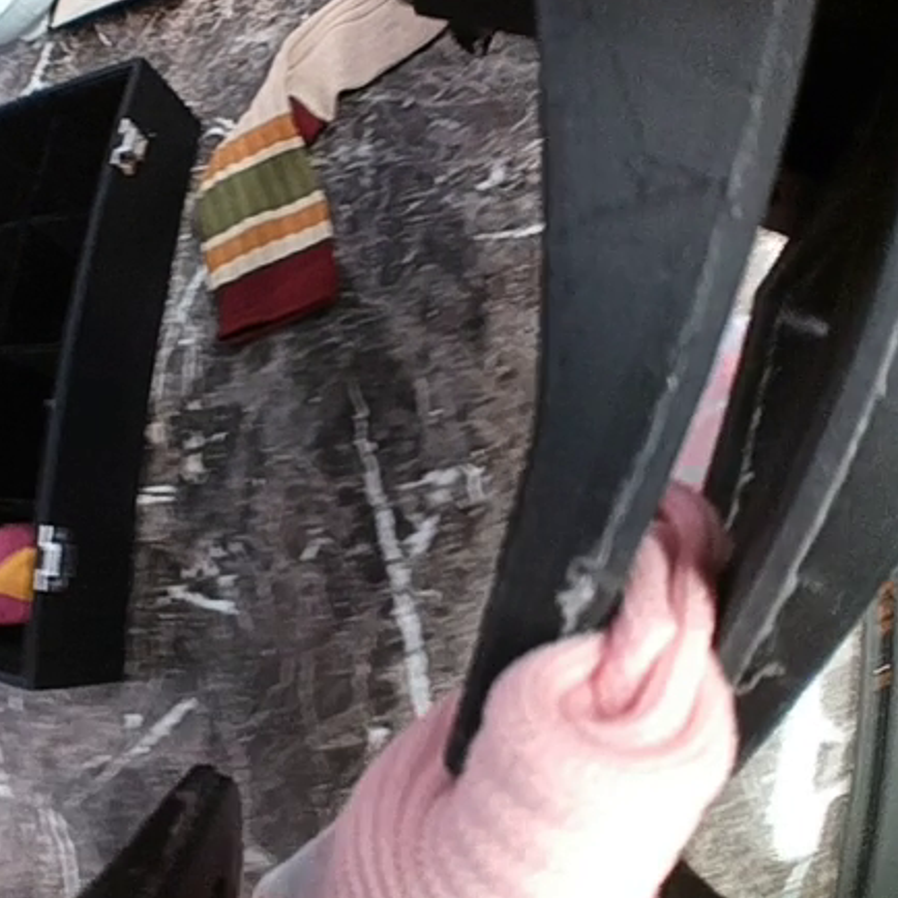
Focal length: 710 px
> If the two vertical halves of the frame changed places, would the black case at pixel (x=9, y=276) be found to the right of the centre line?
yes
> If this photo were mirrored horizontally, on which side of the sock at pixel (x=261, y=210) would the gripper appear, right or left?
left
